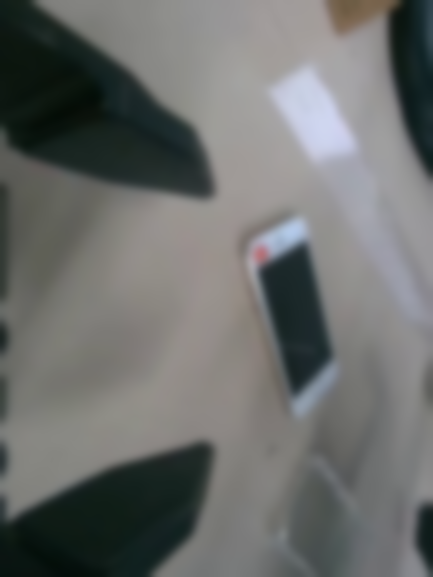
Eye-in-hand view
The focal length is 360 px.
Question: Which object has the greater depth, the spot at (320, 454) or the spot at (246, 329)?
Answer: the spot at (320, 454)

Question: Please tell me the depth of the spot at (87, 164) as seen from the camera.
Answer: 7.5 cm

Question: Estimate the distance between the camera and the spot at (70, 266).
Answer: 12.6 cm

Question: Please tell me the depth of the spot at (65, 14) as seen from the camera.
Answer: 11.9 cm

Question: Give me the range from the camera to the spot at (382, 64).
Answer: 29.7 cm

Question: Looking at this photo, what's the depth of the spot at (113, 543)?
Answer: 6.2 cm

